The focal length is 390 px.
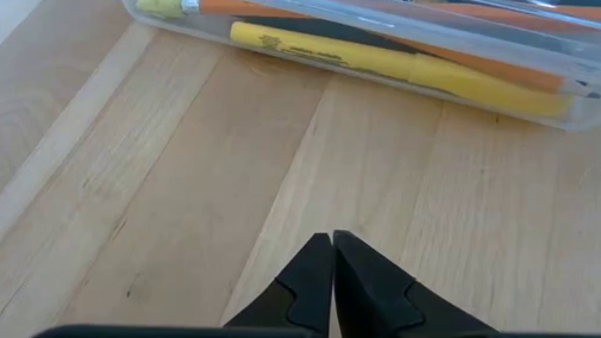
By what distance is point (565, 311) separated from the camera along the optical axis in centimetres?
12.4

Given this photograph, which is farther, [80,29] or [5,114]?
[80,29]

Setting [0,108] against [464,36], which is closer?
[464,36]

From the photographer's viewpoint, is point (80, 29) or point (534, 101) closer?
point (534, 101)

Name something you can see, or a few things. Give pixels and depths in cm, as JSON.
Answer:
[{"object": "orange pencil", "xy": [482, 62], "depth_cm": 13.5}, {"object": "yellow pencil", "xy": [399, 64], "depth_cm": 14.1}]

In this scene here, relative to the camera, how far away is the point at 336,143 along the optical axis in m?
0.15

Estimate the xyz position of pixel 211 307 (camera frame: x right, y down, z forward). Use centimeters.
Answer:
(-2.8, 4.3, 11.8)

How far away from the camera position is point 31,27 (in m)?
0.17

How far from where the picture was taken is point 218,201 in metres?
0.13

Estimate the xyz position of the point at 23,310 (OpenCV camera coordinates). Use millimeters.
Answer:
(-87, 44, 114)

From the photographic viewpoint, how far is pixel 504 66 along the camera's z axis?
133mm

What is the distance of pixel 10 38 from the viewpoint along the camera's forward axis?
0.16 meters

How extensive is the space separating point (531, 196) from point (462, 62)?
5.4 centimetres

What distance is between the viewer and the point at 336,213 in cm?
13.4

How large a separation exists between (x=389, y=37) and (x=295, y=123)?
0.04 metres

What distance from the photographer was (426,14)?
128mm

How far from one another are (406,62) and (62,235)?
0.13 metres

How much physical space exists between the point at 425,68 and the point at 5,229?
0.16 meters
